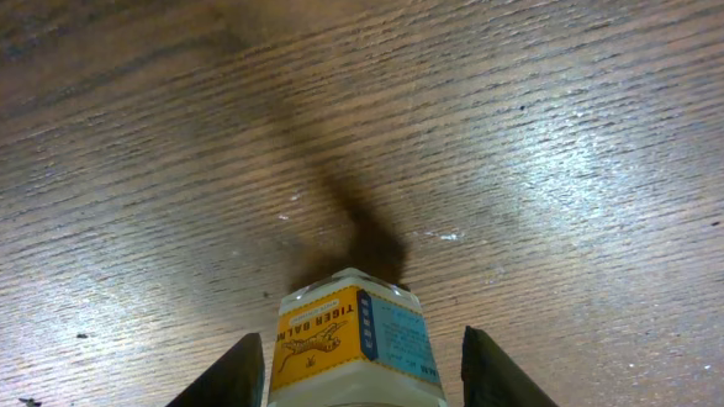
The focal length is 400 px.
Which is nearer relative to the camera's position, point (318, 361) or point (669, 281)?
point (318, 361)

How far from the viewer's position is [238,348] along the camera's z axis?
8.1 centimetres

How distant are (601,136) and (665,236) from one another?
0.134 ft

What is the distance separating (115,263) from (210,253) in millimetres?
26

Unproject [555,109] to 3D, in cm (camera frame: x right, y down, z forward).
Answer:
(4.3, -2.1, 9.0)

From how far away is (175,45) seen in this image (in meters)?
0.077

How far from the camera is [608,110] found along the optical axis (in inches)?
3.60

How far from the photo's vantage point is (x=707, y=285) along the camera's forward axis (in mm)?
123

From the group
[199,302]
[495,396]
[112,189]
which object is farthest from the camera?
[199,302]

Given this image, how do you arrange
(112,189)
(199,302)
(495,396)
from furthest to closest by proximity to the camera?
(199,302) > (112,189) > (495,396)

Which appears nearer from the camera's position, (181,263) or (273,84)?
(273,84)

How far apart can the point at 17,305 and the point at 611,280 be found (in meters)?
0.170

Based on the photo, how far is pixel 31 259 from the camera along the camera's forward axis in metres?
0.100

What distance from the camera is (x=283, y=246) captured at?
10.4 centimetres

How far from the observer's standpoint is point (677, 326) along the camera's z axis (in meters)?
0.132

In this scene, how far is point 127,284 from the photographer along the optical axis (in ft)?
0.349

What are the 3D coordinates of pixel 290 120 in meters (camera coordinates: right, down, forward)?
(-0.016, -0.018, 0.087)

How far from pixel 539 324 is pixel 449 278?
38 millimetres

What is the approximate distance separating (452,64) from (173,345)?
0.112 metres

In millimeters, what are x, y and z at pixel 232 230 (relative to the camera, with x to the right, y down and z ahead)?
(-33, 7, 100)

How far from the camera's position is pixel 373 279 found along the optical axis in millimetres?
106

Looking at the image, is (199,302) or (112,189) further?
(199,302)

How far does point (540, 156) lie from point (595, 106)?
0.015m
